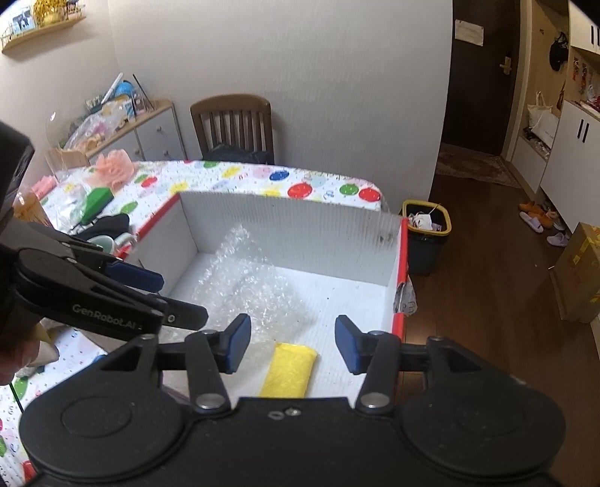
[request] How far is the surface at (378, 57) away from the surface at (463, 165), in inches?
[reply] Looks like 65.4in.
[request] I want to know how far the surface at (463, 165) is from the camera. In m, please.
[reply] 2.039m or so.
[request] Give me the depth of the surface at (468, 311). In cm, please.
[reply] The surface at (468, 311) sits about 107.5cm away.
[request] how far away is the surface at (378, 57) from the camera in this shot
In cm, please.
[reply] That's 84.6cm.
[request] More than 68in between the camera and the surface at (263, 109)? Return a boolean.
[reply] false
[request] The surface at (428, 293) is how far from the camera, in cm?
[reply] Maybe 116.9cm.
